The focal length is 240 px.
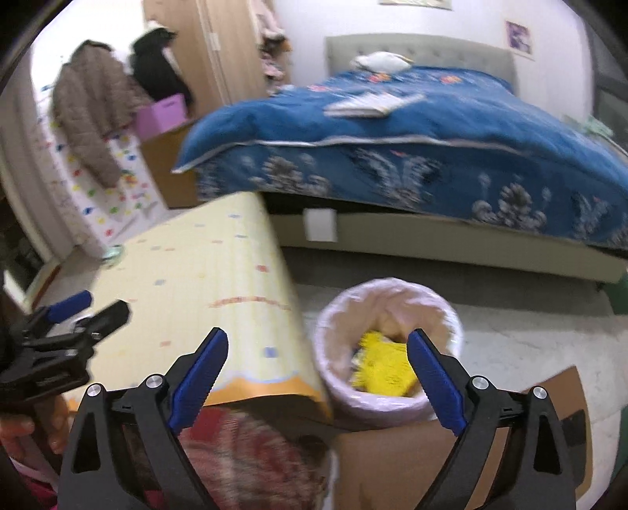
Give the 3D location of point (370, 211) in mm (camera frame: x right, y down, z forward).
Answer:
(146, -151, 639)

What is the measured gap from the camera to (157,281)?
37.6cm

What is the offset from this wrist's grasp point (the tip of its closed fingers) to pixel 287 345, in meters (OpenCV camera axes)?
(-0.038, 0.063, 0.164)

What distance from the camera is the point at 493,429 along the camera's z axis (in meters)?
0.046

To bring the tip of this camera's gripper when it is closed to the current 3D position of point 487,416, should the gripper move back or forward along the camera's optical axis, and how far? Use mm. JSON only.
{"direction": "back", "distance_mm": 78}

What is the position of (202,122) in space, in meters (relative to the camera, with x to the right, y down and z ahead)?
(-0.324, -0.408, 0.543)

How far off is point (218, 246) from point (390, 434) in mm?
415

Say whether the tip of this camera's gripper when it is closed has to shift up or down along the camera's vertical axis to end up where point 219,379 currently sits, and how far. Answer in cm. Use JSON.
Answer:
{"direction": "down", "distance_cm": 8.9}

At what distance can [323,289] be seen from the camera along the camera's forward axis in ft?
2.779

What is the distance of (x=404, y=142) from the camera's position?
43.7 cm

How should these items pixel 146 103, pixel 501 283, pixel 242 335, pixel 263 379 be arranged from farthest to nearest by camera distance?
1. pixel 146 103
2. pixel 501 283
3. pixel 242 335
4. pixel 263 379

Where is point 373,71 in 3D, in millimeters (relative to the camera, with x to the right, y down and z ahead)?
(453, -1570, 1438)

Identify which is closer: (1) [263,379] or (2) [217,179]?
(1) [263,379]

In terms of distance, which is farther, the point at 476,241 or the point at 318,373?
the point at 476,241

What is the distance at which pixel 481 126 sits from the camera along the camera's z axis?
1.166 ft

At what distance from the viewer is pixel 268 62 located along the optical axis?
168.0 cm

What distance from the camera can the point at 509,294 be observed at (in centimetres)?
68.0

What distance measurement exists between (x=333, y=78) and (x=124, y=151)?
1734 millimetres

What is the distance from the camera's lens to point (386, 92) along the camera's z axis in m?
0.632

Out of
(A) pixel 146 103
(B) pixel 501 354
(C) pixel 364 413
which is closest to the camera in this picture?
(C) pixel 364 413

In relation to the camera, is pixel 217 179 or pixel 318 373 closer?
pixel 318 373

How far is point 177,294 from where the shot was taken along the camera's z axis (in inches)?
13.55

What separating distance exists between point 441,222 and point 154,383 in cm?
67.2

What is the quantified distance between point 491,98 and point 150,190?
2.481 m

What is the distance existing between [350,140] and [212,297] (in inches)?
16.12

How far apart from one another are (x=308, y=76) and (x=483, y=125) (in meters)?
2.401

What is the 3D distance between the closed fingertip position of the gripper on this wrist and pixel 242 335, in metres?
0.181
